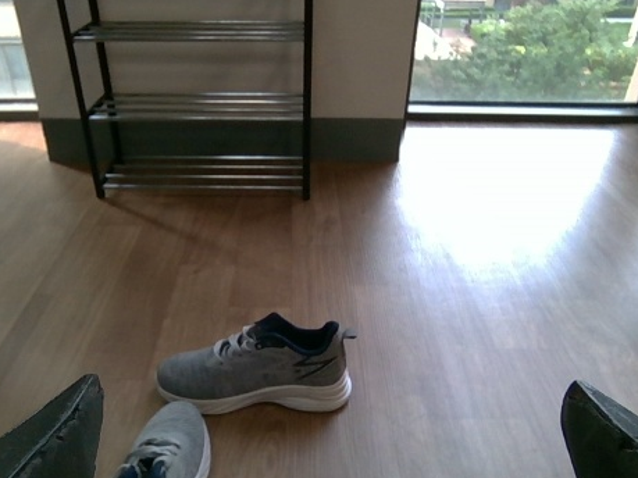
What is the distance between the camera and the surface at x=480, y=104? That's 188.8 cm.
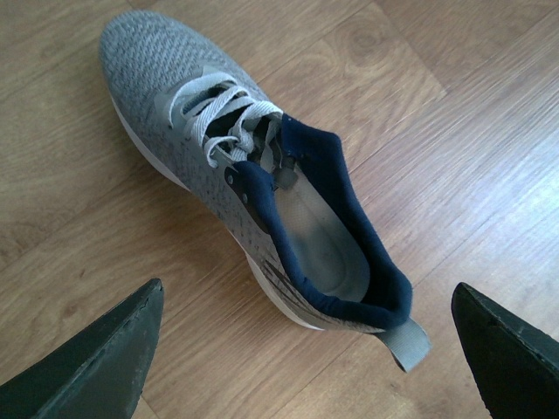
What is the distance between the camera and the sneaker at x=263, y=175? That's 17.1 cm.
